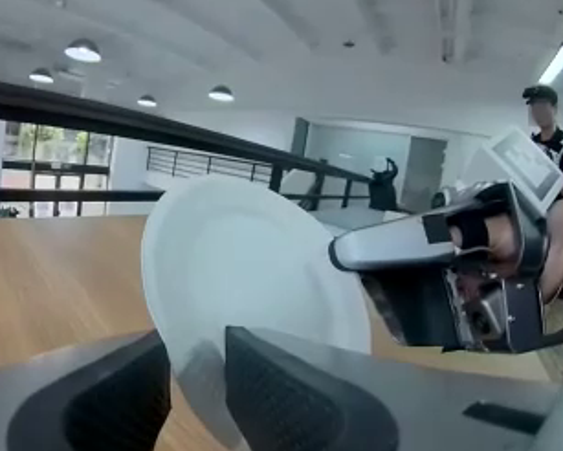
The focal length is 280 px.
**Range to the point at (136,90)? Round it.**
about 686 cm

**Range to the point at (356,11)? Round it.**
about 404 cm

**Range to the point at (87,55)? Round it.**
about 292 cm

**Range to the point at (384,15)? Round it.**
about 396 cm

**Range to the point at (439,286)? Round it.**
about 20 cm

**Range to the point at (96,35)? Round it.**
about 436 cm

